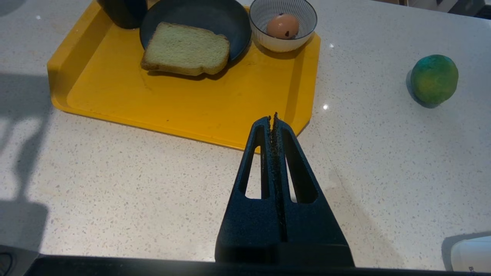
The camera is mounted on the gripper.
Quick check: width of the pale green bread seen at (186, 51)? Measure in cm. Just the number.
13.6

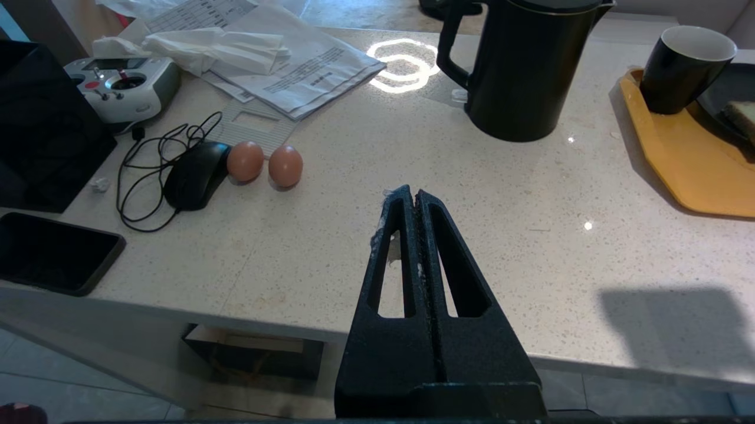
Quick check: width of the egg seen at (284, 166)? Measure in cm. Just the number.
4.2

